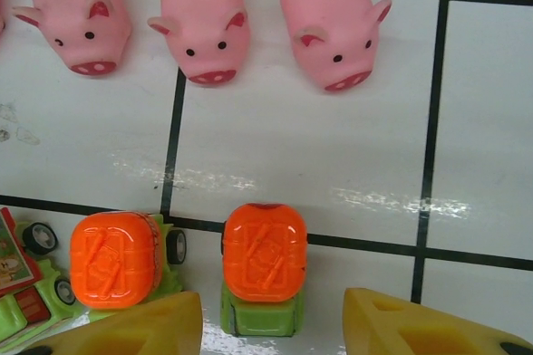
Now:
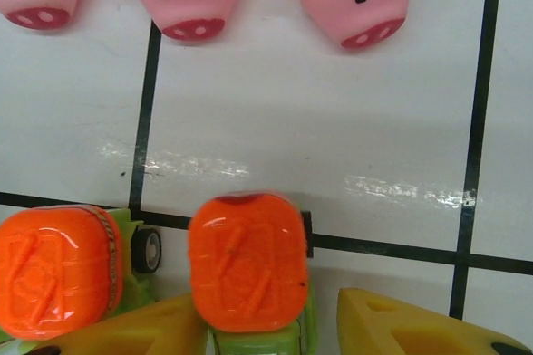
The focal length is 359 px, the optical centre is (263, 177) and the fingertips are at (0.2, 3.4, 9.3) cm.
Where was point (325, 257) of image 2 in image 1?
[313, 250]
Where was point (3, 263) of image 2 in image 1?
[81, 251]
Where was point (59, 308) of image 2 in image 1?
[122, 284]
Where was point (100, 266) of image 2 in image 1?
[148, 255]
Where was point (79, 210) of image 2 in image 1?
[133, 214]
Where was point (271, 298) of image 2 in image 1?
[282, 277]
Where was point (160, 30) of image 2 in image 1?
[187, 76]
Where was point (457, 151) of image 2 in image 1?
[415, 169]
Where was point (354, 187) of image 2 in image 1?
[337, 197]
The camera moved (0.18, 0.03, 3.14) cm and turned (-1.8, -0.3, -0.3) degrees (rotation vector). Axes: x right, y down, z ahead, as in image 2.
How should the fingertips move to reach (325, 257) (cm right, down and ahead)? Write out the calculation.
Same point in image 1: (313, 250)
Lens distortion: small
With the camera's turn undone = (313, 250) rotated by (1.8, 0.3, 0.3) degrees = (314, 239)
Parallax in y = 239 − 257 = -18 px
Pixels from centre = 239 − 177 = 62 px
Depth = (focal length × move down − pixels from centre × move ahead) ÷ parallax = (359 × 0.03 − 62 × 3.14) ÷ (-18) = (10.77 − 194.68) ÷ (-18) = -183.91 ÷ (-18) = 10.2 cm
Right of the camera = (x − centre x) × depth ÷ focal length = (325 − 263) × 10.2 ÷ 359 = 1.8 cm
Down from the camera = (y − centre y) × depth ÷ focal length = (257 − 177) × 10.2 ÷ 359 = 2.3 cm
Offset = (right, down, depth) − fingertips = (1.8, 2.3, 10.2) − (0.2, 3.4, 9.3) = (1.6, -1.1, 0.9) cm
Between the fingers? maybe
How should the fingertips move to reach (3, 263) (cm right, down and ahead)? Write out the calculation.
Same point in image 1: (81, 251)
Lens distortion: small
With the camera's turn undone = (81, 251) rotated by (1.8, 0.3, 0.3) degrees = (84, 238)
Parallax in x = 84 − 3 = 81 px
Pixels from centre = 84 − 263 = -179 px
Depth = (focal length × move right − pixels from centre × move ahead) ÷ parallax = (359 × 0.18 − (-179) × 3.14) ÷ 81 = (64.62 − (-562.06)) ÷ 81 = 626.68 ÷ 81 = 7.7 cm
Right of the camera = (x − centre x) × depth ÷ focal length = (3 − 263) × 7.7 ÷ 359 = -5.6 cm
Down from the camera = (y − centre y) × depth ÷ focal length = (263 − 177) × 7.7 ÷ 359 = 1.8 cm
Offset = (right, down, depth) − fingertips = (-5.6, 1.8, 7.7) − (0.2, 3.4, 9.3) = (-5.8, -1.6, -1.6) cm
Between the fingers? no
